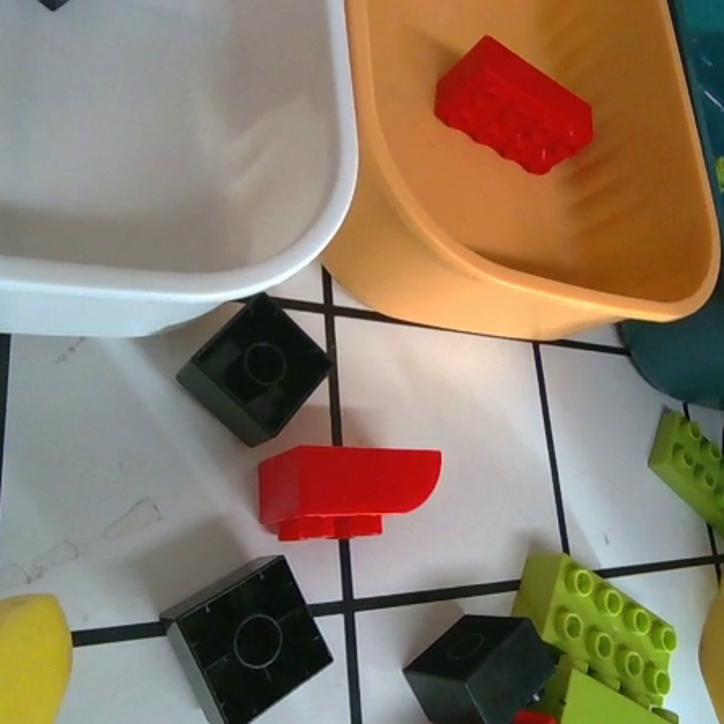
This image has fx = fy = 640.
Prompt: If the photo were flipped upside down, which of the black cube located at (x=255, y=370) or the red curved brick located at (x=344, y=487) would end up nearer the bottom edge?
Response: the black cube

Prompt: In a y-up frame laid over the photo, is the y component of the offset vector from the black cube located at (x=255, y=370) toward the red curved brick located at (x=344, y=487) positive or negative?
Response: negative

